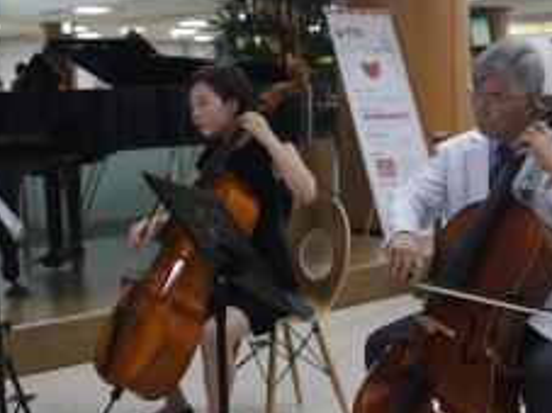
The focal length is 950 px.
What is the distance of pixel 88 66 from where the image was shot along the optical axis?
18.1 feet

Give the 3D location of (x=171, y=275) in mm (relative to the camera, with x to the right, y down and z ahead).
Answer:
(-313, 209, 2934)

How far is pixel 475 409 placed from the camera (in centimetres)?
214

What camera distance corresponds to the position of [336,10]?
6.11 m

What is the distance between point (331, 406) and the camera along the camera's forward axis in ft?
12.3

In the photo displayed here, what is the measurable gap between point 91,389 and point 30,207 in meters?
2.80

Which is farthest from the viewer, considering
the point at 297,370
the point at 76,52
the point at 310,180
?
the point at 76,52

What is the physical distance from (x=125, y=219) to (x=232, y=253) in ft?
17.7

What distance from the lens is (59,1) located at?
526 inches

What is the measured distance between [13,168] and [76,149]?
0.35 meters

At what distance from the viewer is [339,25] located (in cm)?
611

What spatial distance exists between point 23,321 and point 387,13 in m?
3.35

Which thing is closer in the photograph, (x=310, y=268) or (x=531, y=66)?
(x=531, y=66)

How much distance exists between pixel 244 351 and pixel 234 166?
164 cm

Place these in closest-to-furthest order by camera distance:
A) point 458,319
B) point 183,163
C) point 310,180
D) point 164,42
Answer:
point 458,319
point 310,180
point 183,163
point 164,42

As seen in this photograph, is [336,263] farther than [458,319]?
Yes

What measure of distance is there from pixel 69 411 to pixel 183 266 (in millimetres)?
1234

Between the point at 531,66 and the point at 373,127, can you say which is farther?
the point at 373,127

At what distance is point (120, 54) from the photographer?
557 cm

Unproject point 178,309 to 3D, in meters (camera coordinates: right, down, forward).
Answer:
(-0.29, 0.31, 2.90)

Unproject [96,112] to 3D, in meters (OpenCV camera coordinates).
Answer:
(-0.96, -0.51, 5.24)

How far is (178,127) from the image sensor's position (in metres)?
5.50

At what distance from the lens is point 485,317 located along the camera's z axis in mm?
2181
